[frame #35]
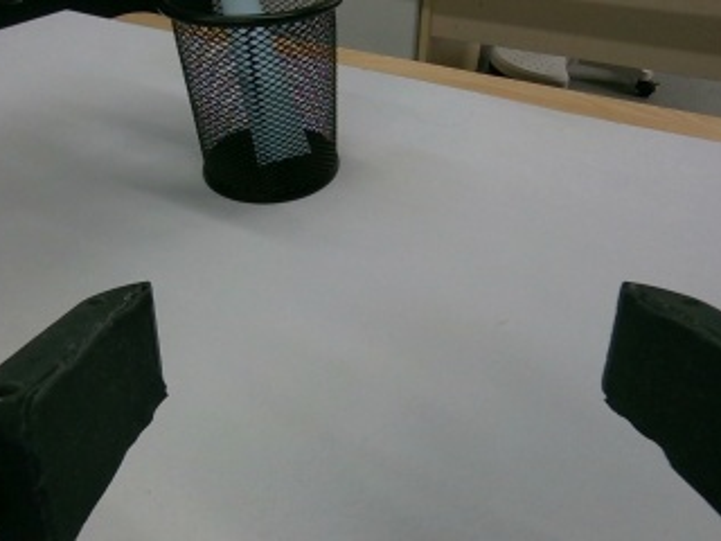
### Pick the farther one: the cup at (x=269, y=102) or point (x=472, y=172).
Point (x=472, y=172)

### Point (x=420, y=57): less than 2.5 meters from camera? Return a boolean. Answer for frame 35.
True

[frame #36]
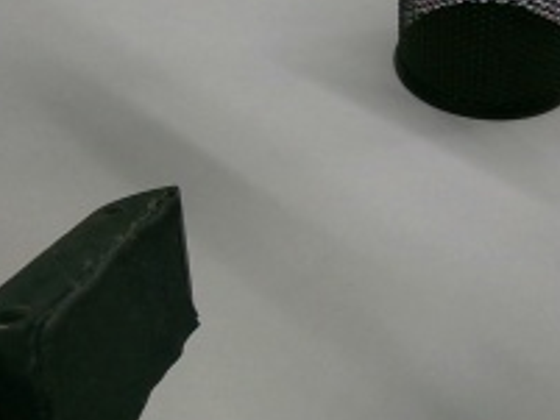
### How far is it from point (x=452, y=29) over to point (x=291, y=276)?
0.107 meters

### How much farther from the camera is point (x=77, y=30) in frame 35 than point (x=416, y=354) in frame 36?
0.334 meters

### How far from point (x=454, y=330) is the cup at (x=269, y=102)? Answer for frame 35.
0.139 meters

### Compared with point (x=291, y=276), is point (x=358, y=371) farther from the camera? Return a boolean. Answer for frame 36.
False

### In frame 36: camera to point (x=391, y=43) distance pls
0.275 meters

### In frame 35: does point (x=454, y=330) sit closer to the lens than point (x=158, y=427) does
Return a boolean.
False

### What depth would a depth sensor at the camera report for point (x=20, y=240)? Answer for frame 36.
0.222 meters

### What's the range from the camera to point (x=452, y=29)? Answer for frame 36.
0.213 meters

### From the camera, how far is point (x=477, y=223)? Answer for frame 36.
0.197 meters

